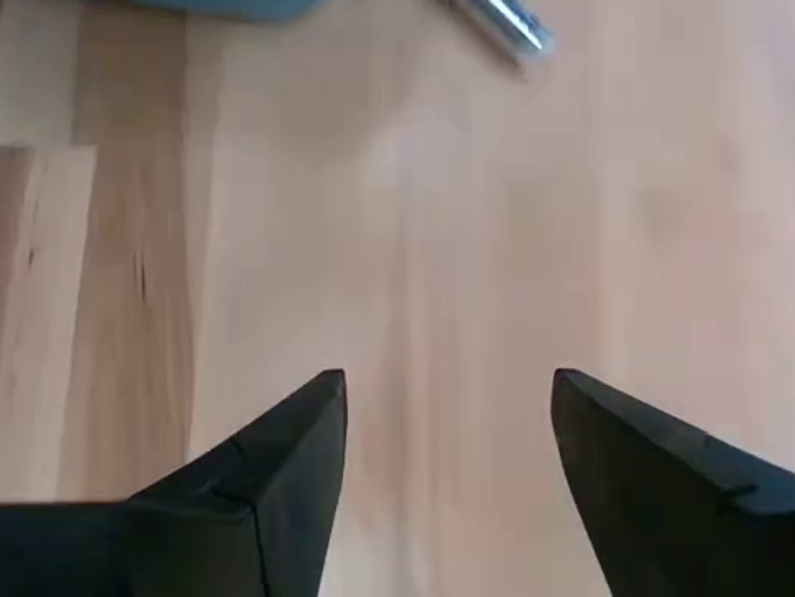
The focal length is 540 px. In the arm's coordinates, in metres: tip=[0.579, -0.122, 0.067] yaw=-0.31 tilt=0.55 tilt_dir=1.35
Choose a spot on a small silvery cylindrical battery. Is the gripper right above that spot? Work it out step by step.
Small silvery cylindrical battery: at (512, 25)
Where the gripper would land: (450, 393)
Gap right in the image ≈ 0.024 m
Gap up in the image ≈ 0.126 m
Image right, in the arm's axes = (cos(yaw), sin(yaw)) = (cos(-0.31), sin(-0.31)) = (0.952, -0.305)
Image up, in the arm's axes = (-sin(yaw), cos(yaw)) = (0.305, 0.952)
Move = gap right × image right + gap up × image up = 0.024 × (0.952, -0.305) + 0.126 × (0.305, 0.952) = (0.061, 0.113) m
New position = tip + move = (0.579, -0.122) + (0.061, 0.113) = (0.640, -0.009) m
Distance to move = √(0.061² + 0.113²) = 0.128 m
Lined up (within 0.02 m)? 0.128 ≥ 0.02, so no
